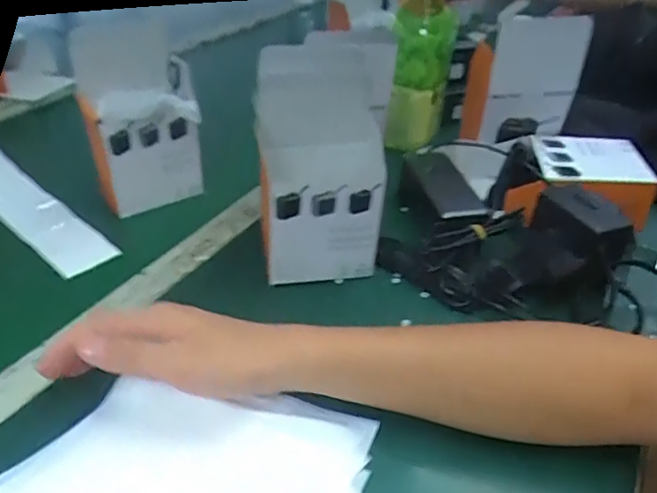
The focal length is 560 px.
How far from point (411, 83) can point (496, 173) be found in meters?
0.163

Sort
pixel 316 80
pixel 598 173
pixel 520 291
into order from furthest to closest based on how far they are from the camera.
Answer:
pixel 598 173
pixel 520 291
pixel 316 80

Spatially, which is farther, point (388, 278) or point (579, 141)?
point (579, 141)

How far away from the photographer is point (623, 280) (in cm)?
50.5

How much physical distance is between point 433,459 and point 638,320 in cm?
26.2

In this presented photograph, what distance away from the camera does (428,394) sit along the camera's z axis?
383 mm

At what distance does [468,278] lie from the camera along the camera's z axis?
507 mm

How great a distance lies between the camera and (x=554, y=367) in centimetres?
36.0

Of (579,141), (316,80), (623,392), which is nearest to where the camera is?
(623,392)

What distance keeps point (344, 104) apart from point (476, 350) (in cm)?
21.4

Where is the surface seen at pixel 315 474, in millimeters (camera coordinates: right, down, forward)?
(-9, 158, 389)

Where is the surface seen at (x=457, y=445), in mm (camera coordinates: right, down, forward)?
(89, 137, 387)

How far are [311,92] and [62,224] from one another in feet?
1.046

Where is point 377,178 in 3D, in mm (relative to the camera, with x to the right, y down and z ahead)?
(41, -58, 473)

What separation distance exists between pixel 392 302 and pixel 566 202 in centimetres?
18.1

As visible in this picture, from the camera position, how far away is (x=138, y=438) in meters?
0.389

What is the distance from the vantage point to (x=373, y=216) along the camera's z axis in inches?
19.07

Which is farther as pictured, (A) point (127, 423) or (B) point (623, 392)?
(A) point (127, 423)

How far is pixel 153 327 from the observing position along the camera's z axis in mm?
368

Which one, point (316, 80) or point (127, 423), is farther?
point (316, 80)

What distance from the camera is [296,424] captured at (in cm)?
39.6

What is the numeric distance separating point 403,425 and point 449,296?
0.486ft

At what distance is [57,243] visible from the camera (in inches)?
22.02
